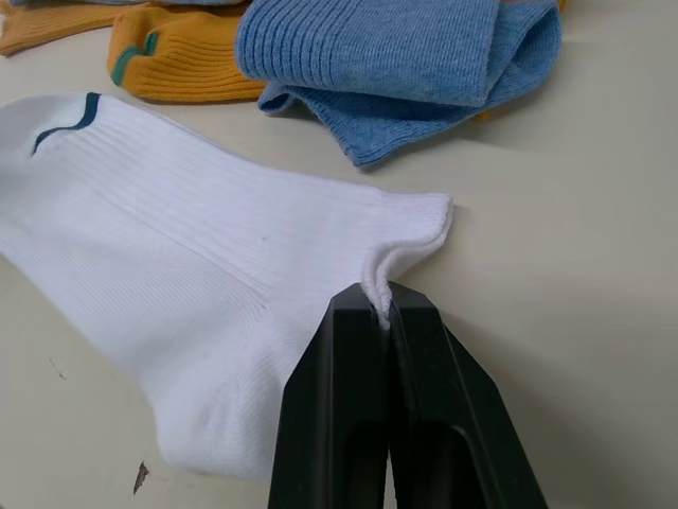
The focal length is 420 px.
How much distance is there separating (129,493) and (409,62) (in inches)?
5.47

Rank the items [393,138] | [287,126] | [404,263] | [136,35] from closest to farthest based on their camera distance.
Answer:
[404,263]
[393,138]
[287,126]
[136,35]

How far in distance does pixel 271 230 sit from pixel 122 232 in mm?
60

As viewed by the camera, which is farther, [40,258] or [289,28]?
[40,258]

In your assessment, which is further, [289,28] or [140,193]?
[140,193]

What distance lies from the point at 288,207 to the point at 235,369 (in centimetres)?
5.5

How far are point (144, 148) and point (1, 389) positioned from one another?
0.097m

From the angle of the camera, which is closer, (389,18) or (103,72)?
(389,18)

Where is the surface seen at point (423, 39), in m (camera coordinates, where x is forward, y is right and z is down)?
(0.121, 0.025, -0.063)

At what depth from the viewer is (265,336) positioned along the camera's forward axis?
10.6 cm

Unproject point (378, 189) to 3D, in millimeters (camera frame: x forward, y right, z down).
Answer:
(131, 12, -21)

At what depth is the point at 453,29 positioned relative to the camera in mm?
122

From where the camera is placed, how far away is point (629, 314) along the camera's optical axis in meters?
0.098

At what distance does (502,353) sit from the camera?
10.0 cm

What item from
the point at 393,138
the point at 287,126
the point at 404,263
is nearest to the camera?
the point at 404,263

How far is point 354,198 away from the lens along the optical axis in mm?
128

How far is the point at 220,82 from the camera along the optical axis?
0.568 feet

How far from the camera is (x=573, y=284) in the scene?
0.343 feet

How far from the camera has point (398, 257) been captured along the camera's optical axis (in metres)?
0.108

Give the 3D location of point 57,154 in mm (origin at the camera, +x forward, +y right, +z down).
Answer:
(173, -119, -43)

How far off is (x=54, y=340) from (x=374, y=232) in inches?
4.45

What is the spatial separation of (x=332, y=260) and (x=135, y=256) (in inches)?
2.83

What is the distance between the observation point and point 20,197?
0.170 m
